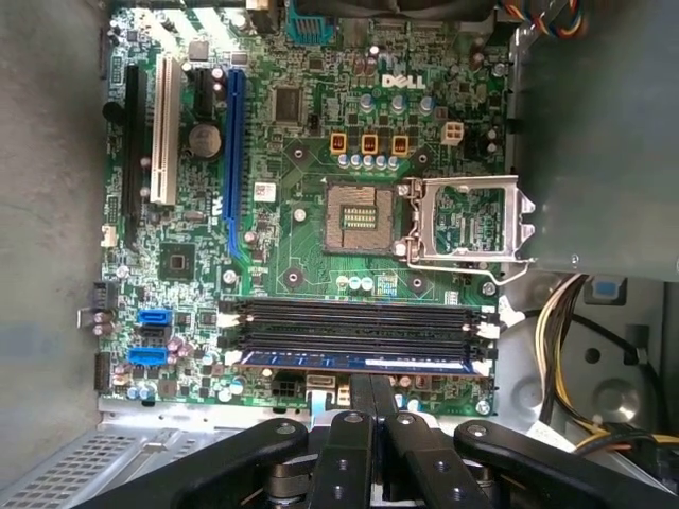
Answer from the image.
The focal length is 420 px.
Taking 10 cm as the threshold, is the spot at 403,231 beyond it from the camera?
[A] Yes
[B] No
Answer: A
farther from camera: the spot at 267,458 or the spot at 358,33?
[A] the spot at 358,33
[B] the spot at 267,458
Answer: A
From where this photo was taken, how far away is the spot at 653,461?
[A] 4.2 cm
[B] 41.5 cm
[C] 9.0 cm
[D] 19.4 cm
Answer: D
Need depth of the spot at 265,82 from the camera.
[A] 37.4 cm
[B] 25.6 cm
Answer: B
